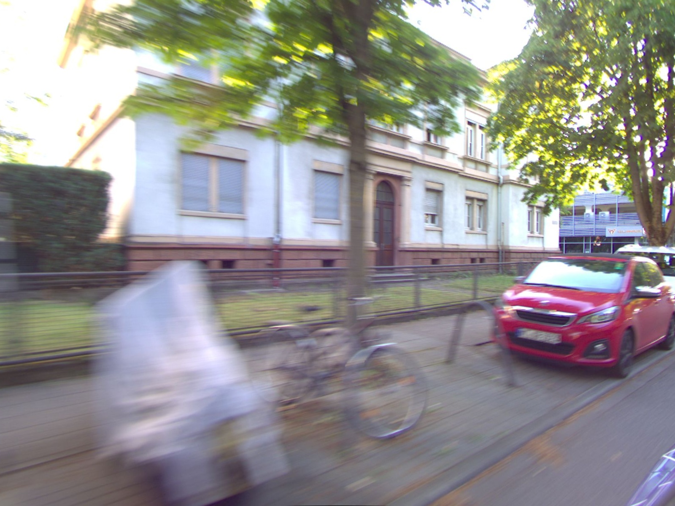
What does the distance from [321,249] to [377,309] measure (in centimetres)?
539

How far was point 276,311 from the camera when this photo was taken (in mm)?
7773

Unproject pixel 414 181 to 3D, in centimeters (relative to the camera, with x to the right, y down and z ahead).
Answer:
(316, -284, 1707)

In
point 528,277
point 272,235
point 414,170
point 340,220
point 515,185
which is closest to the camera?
point 528,277

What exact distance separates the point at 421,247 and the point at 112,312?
11.8 metres

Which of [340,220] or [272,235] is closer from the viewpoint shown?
[272,235]

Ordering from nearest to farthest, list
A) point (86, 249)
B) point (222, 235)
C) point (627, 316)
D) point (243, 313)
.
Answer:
1. point (627, 316)
2. point (243, 313)
3. point (86, 249)
4. point (222, 235)

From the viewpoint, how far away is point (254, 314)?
7.55m

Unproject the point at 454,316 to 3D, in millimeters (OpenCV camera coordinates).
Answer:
(2372, 1245, 8469)

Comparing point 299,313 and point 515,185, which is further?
point 515,185

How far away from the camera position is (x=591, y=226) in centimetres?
4555

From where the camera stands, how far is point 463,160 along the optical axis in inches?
782

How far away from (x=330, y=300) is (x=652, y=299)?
6.02m

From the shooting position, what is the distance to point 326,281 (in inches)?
547

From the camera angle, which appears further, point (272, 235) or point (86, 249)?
point (272, 235)

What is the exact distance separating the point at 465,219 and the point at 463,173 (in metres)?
2.07

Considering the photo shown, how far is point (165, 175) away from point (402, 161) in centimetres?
904

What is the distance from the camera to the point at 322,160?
1401 cm

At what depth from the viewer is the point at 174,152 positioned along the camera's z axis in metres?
11.2

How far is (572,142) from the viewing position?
1546 centimetres

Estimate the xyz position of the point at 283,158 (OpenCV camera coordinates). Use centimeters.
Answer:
(-167, -284, 1308)

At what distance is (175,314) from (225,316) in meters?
1.01

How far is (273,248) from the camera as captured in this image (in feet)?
42.6
